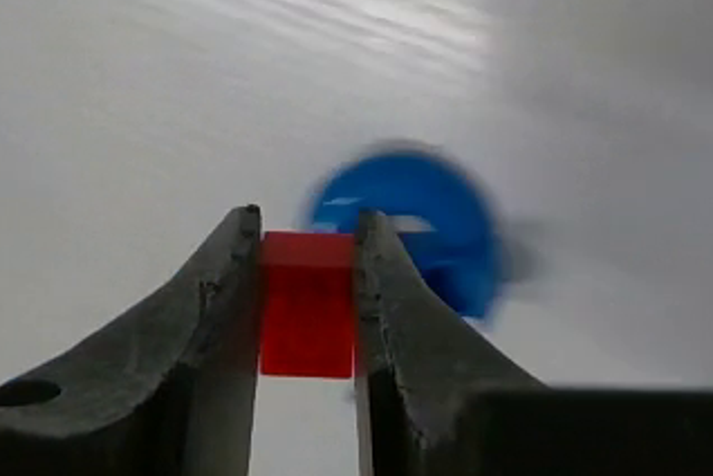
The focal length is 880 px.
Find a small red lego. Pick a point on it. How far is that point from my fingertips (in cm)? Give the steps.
Where the fingertips would meet: at (309, 231), depth ~ 14.9 cm
Small red lego: at (310, 306), depth ~ 10.0 cm
Ahead = object depth - fingertip depth = 10.0 - 14.9 = -4.9 cm
Right of the fingertips ~ 0.2 cm
Down from the fingertips ~ 0.2 cm
Total distance = sqrt(ahead**2 + right**2 + down**2) = sqrt((-4.9)**2 + 0.2**2 + 0.2**2) = 4.9 cm
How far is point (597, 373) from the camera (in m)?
0.21
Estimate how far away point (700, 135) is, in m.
0.18
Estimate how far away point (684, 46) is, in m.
0.17
